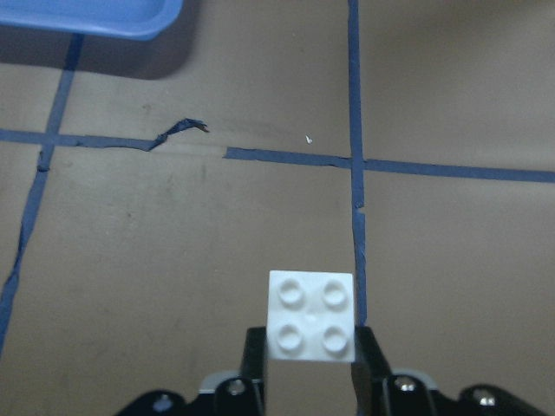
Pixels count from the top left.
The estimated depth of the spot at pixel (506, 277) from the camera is 11.8 inches.
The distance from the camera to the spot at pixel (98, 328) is 10.5 inches.
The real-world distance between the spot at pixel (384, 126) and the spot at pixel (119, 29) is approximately 8.8 inches.
